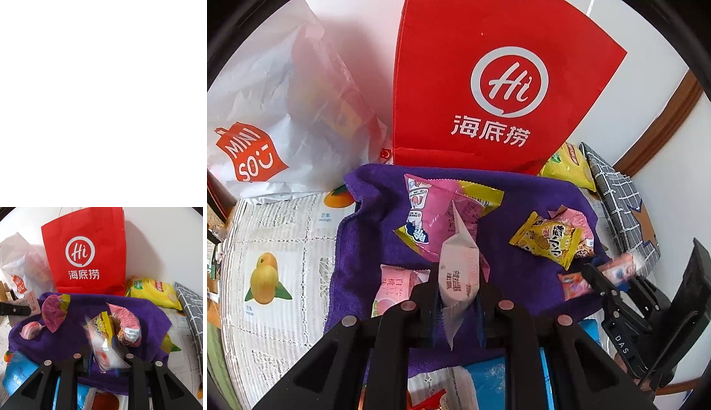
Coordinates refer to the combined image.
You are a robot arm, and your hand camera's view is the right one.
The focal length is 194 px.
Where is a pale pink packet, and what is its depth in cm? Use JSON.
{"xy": [458, 278], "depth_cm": 9.1}
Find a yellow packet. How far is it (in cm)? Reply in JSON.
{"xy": [549, 244], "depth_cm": 21.2}
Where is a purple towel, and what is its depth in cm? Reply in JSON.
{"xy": [370, 202], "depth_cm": 17.4}
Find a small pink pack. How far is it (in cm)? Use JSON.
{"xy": [392, 290], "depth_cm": 15.2}
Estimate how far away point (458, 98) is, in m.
0.165
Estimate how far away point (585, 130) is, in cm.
34.7
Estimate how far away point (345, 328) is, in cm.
5.7
